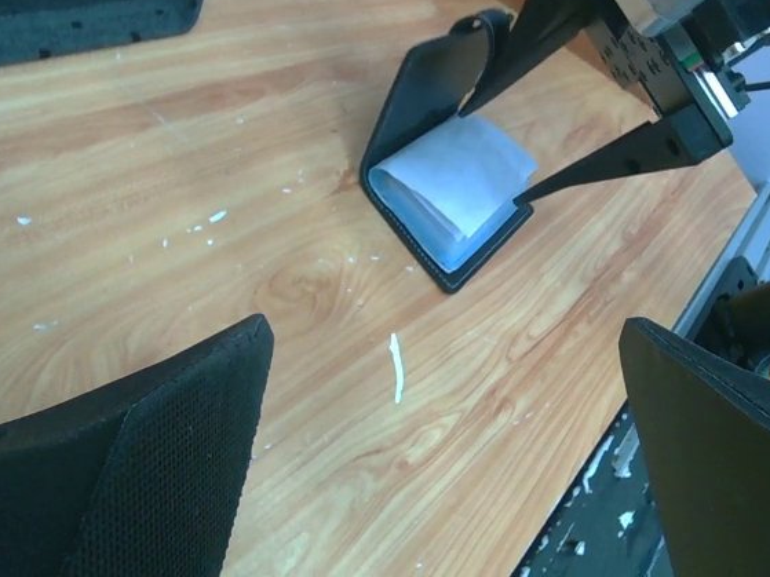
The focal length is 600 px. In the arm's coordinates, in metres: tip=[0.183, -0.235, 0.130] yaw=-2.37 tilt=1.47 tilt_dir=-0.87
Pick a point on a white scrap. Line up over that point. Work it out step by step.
White scrap: at (398, 368)
Going straight down, the gripper lands at: (264, 435)
Offset right in the image ≈ 0.059 m
Offset up in the image ≈ 0.043 m
Image right, in the arm's axes = (cos(yaw), sin(yaw)) = (cos(-2.37), sin(-2.37)) = (-0.717, -0.697)
Image up, in the arm's axes = (-sin(yaw), cos(yaw)) = (0.697, -0.717)
Move = offset right × image right + offset up × image up = 0.059 × (-0.717, -0.697) + 0.043 × (0.697, -0.717) = (-0.012, -0.072) m
New position = tip + move = (0.183, -0.235) + (-0.012, -0.072) = (0.171, -0.307) m
Length of the move = √((-0.012)² + (-0.072)²) = 0.073 m
Lined up before moving (within 0.02 m)? 0.073 ≥ 0.02, so no
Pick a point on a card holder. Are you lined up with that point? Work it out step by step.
Card holder: at (434, 81)
Going straight down, the gripper lands at: (264, 435)
Offset right in the image ≈ 0.030 m
Offset up in the image ≈ 0.165 m
Image right, in the arm's axes = (cos(yaw), sin(yaw)) = (cos(-2.37), sin(-2.37)) = (-0.717, -0.697)
Image up, in the arm's axes = (-sin(yaw), cos(yaw)) = (0.697, -0.717)
Move = offset right × image right + offset up × image up = 0.030 × (-0.717, -0.697) + 0.165 × (0.697, -0.717) = (0.093, -0.139) m
New position = tip + move = (0.183, -0.235) + (0.093, -0.139) = (0.276, -0.374) m
Length of the move = √(0.093² + (-0.139)²) = 0.167 m
Lined up (within 0.02 m)? 0.167 ≥ 0.02, so no
